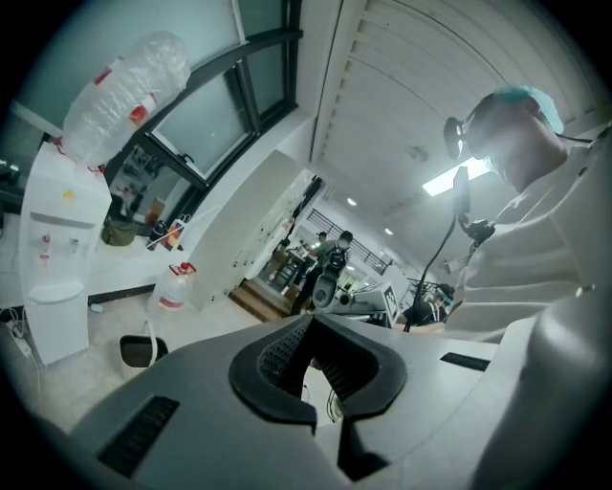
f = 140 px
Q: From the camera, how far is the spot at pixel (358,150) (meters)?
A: 1.93
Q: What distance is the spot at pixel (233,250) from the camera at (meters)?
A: 1.29
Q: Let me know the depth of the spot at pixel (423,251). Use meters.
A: 2.84
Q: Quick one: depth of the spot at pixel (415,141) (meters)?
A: 1.19
